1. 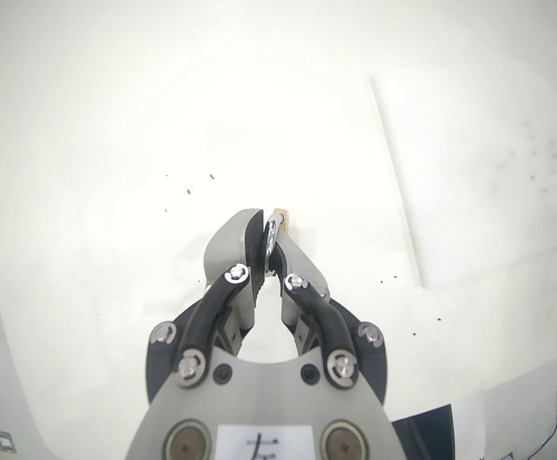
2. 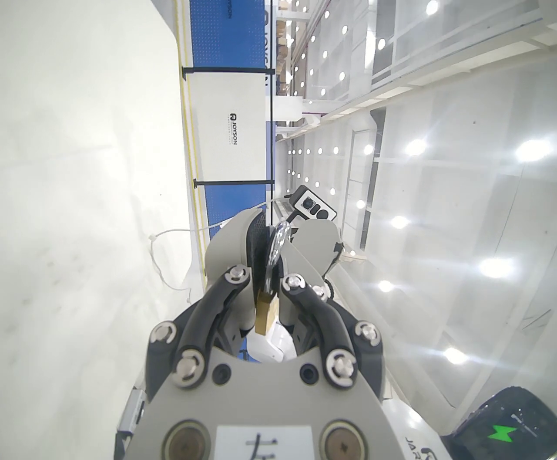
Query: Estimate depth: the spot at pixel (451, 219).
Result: Roughly 554.8 centimeters
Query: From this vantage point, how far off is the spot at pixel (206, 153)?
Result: Roughly 295.6 centimeters
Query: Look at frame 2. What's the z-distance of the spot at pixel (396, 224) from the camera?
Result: Roughly 732.1 centimeters
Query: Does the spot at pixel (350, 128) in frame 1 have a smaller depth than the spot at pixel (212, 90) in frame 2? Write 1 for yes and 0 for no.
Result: 1
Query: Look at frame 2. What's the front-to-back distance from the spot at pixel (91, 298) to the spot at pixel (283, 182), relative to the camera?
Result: Roughly 1006.9 centimeters
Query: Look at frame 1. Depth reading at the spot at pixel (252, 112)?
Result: Roughly 17.7 centimeters
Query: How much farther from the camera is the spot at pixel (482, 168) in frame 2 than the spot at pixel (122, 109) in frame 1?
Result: 448.4 centimeters
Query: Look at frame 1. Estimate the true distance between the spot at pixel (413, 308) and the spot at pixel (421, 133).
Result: Roughly 15.9 centimeters
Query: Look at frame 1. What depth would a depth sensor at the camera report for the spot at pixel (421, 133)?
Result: Roughly 18.0 centimeters
